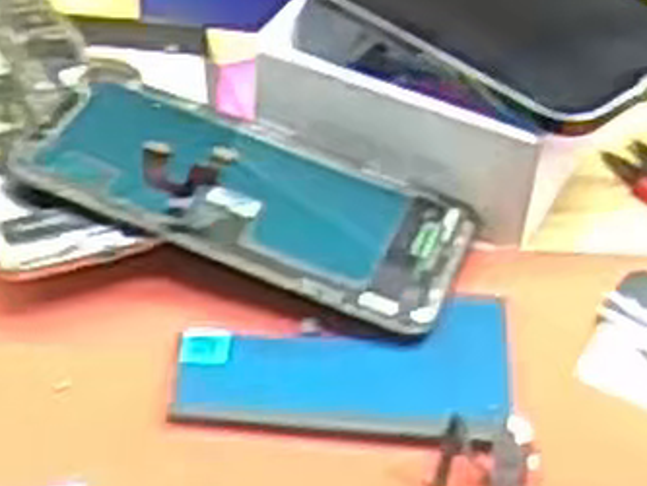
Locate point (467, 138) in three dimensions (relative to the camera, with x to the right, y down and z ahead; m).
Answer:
(0.045, -0.033, 0.478)

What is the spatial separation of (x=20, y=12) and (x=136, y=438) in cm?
17.8

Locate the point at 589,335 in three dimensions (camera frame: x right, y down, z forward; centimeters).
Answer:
(7.7, 2.7, 44.8)

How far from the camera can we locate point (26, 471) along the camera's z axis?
1.334ft

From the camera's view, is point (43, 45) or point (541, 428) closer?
point (541, 428)

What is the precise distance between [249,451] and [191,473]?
1.8 centimetres

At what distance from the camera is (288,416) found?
16.65 inches

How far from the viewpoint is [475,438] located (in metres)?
0.412

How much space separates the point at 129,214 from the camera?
45.6 centimetres

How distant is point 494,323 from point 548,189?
3.14 inches

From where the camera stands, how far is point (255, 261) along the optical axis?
0.443m

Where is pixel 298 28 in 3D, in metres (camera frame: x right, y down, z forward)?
(-0.009, -0.073, 0.507)

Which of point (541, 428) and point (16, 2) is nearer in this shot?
point (541, 428)

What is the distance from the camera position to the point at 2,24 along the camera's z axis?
514mm

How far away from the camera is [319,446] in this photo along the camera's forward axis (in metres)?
0.415

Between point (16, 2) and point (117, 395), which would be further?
point (16, 2)

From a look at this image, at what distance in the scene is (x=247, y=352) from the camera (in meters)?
0.438

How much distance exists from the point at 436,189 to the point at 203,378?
103mm

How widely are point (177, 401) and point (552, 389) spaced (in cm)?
10.5

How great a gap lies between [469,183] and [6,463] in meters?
0.169

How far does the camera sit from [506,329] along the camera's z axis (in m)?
0.448
